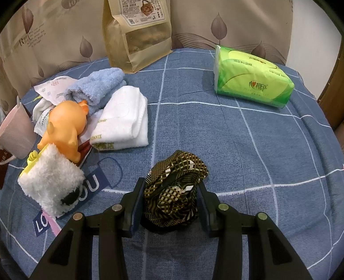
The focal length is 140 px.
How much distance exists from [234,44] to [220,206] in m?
0.464

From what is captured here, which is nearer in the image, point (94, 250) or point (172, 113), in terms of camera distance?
point (94, 250)

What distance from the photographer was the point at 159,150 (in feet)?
0.480

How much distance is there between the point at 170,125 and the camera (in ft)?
0.547

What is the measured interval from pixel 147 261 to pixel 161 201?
0.190 feet

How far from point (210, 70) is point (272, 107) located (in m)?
0.147

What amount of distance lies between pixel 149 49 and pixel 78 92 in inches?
7.80

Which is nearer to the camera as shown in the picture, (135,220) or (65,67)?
(135,220)

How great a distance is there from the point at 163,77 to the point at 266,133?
20.1 cm

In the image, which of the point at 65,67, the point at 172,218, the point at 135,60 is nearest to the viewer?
the point at 172,218

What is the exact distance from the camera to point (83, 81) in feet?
0.492

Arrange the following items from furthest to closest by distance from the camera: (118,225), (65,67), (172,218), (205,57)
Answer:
(65,67) > (205,57) > (172,218) > (118,225)

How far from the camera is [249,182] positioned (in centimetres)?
11.8

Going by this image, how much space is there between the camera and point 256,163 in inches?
5.17

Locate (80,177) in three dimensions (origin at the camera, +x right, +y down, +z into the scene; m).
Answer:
(-0.087, 0.034, 0.105)

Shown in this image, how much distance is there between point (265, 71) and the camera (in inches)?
5.85

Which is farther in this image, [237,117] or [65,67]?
[65,67]

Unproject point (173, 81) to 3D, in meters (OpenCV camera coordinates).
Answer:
(0.003, -0.104, 0.228)

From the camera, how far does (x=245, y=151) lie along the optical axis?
0.142 meters

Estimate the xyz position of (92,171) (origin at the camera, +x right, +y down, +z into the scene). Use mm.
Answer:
(-89, 35, 132)

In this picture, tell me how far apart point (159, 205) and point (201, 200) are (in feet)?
0.105

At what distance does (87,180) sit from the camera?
0.411 feet

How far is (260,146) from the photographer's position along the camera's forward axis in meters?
0.145
